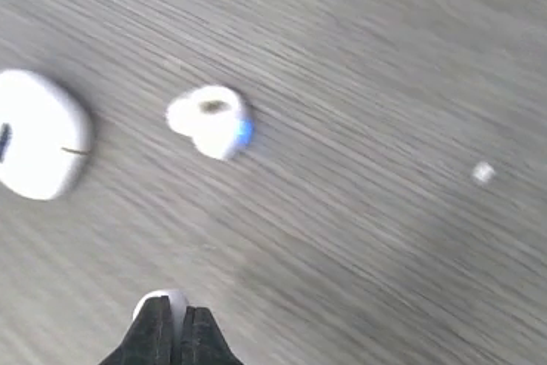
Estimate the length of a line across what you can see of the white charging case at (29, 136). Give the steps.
True size ≈ 4.6 cm
Endpoints: (5, 185), (55, 84)
Size in pixels = √((55 − 5)² + (185 − 84)²) = 113 px
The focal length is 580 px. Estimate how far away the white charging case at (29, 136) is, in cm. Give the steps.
Distance = focal length × true size ÷ size in pixels = 580 × 4.6 ÷ 113 = 23.6 cm
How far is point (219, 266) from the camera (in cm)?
20.6
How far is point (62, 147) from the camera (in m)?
0.22
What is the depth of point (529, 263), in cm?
15.3
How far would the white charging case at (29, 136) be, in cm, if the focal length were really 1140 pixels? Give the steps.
Distance = focal length × true size ÷ size in pixels = 1140 × 4.6 ÷ 113 = 46.4 cm
